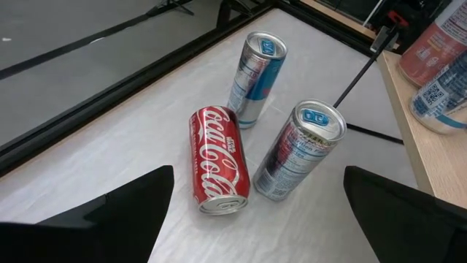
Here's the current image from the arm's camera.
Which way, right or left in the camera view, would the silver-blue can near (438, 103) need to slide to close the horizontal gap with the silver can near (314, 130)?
left

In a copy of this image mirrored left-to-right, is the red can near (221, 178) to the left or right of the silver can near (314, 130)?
right

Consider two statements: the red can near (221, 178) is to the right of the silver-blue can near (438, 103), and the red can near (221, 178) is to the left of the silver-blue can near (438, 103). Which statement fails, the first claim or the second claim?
the first claim

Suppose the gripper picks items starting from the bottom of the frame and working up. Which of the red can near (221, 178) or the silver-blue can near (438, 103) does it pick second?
the silver-blue can

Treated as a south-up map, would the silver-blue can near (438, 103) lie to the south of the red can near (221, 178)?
yes

